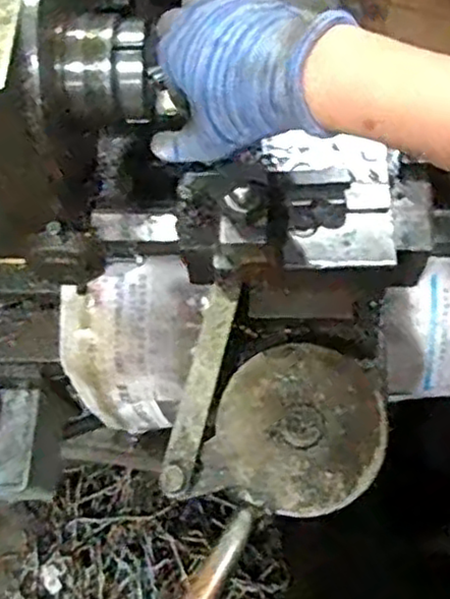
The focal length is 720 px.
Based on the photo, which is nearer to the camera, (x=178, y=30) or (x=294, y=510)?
(x=178, y=30)

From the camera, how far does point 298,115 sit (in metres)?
0.344

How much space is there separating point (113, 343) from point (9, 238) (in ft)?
0.447

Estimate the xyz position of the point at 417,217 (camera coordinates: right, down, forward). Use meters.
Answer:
(0.140, -0.060, 0.515)

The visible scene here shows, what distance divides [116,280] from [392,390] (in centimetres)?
25.6

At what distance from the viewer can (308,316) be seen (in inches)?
18.77

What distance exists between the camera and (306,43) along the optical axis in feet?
1.107

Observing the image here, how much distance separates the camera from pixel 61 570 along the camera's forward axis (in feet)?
4.001

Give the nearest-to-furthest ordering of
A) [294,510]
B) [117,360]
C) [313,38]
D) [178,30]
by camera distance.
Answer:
[313,38], [178,30], [294,510], [117,360]

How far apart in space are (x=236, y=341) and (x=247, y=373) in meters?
0.037

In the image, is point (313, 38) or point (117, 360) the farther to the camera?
point (117, 360)

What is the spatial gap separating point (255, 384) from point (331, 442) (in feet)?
0.186

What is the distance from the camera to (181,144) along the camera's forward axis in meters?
0.410

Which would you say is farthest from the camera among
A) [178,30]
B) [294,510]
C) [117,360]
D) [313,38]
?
[117,360]

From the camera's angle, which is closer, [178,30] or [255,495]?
[178,30]

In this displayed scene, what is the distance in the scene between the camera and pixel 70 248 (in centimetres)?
53.4

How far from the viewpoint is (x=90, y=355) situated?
2.117 feet

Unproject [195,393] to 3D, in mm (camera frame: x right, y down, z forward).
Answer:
(-17, 56, 438)

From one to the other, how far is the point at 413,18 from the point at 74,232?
0.411 m

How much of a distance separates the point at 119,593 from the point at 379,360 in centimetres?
84.5

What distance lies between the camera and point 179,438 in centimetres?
43.0

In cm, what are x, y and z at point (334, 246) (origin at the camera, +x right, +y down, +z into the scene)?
(6.8, -3.4, 44.6)

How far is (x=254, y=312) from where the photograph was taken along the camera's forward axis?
1.567 ft
